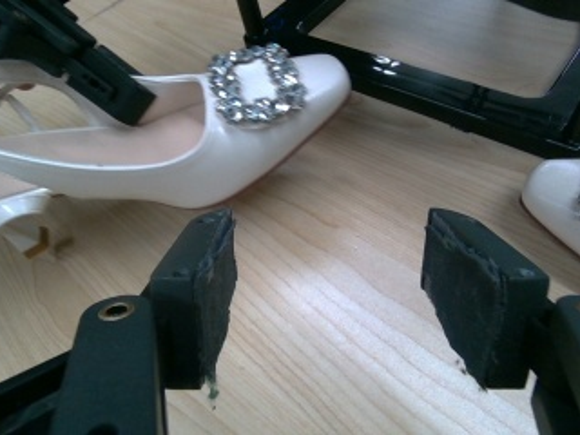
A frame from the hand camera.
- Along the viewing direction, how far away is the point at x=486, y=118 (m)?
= 0.230
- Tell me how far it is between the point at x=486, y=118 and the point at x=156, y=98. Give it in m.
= 0.191
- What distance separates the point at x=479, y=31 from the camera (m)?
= 0.292
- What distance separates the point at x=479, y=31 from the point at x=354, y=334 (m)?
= 0.249
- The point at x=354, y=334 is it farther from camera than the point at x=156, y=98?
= no
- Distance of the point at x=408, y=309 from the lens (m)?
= 0.189
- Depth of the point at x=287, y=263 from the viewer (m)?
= 0.217
